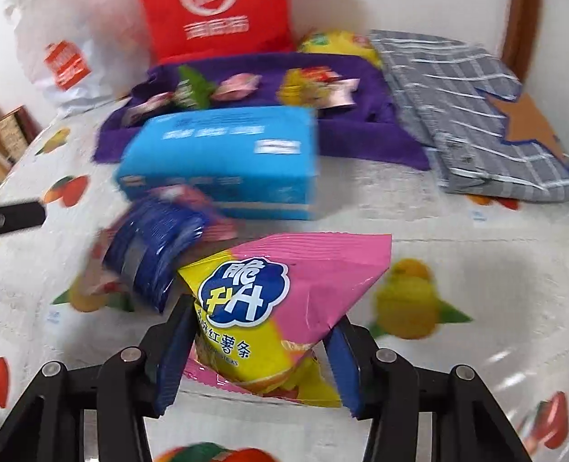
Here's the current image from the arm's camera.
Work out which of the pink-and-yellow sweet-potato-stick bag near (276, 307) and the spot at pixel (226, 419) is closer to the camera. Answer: pink-and-yellow sweet-potato-stick bag near (276, 307)
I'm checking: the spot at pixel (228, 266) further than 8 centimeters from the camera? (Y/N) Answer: Y.
